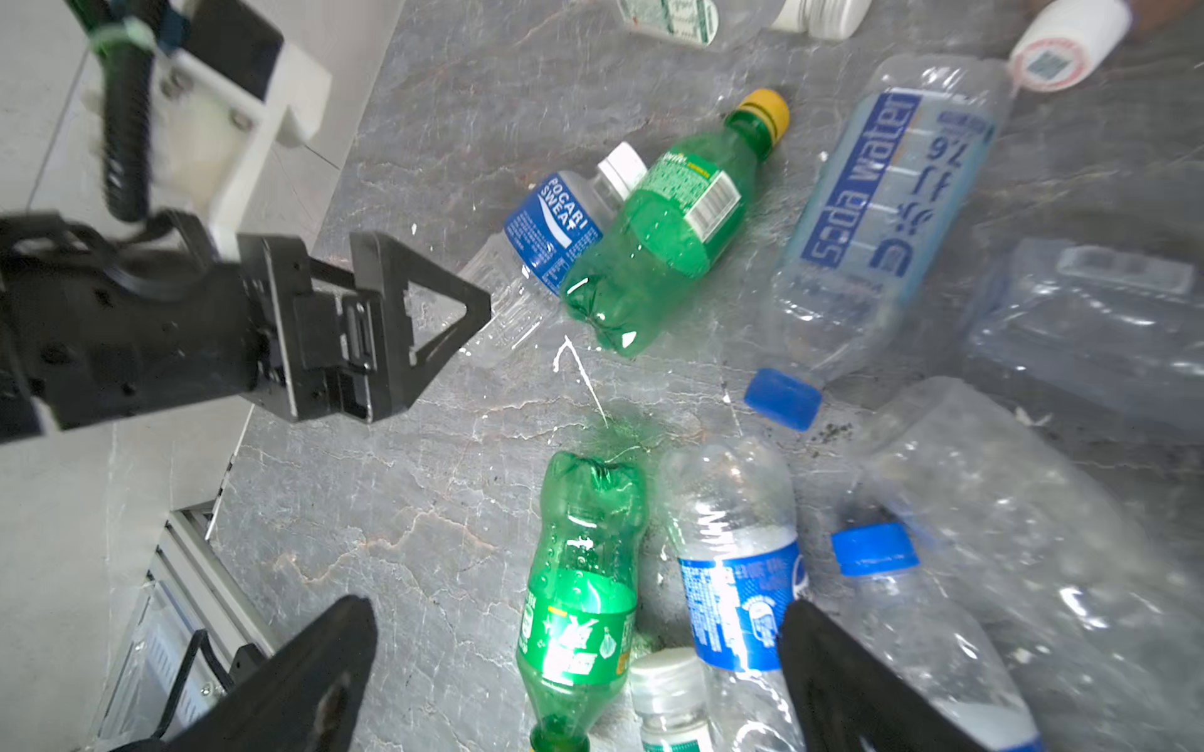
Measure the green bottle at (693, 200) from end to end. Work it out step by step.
Real size: about 16.3 cm
Edge pixels: (594, 326), (778, 94)
Size in the image = sqrt((778 - 594)^2 + (326 - 94)^2) = 296 px
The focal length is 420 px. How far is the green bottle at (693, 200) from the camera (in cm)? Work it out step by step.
Depth = focal length * real size / size in the image = 420 * 16.3 / 296 = 23.1 cm
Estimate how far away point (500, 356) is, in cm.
32.3
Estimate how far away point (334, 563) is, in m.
0.37
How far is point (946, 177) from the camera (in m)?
0.17
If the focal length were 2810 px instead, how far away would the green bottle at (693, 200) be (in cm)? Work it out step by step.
Depth = focal length * real size / size in the image = 2810 * 16.3 / 296 = 154.7 cm
